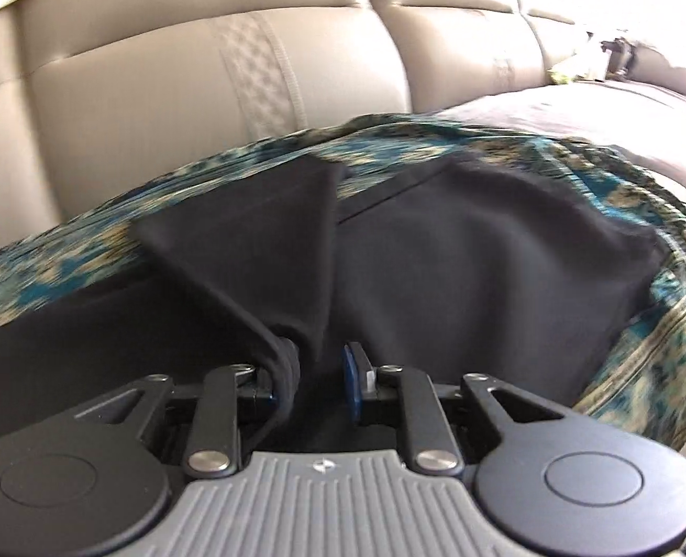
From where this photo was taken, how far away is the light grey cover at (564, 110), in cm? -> Roughly 63.5 centimetres.
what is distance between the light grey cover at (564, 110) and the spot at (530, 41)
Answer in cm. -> Roughly 55.8 centimetres.
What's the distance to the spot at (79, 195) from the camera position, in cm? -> Roughly 42.5 centimetres.
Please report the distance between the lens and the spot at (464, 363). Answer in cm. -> Roughly 15.9 centimetres.
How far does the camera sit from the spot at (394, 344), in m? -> Roughly 0.165 metres.
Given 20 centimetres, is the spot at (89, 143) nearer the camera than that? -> No.
